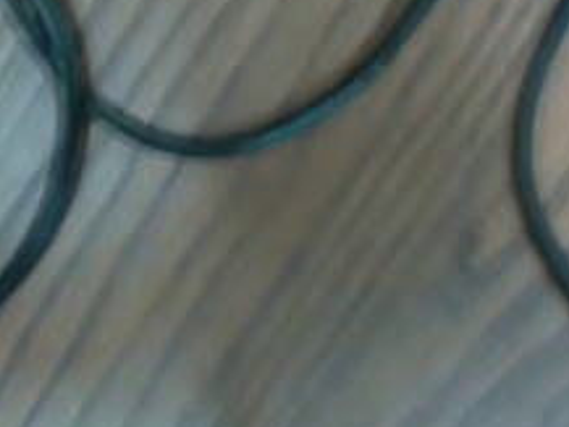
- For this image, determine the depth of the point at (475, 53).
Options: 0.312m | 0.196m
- 0.196m
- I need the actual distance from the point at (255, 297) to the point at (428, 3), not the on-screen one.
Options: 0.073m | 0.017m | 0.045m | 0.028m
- 0.073m
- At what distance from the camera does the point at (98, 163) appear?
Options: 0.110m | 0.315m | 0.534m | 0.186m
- 0.186m
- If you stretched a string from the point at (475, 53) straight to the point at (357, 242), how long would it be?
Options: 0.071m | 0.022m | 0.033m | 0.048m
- 0.048m
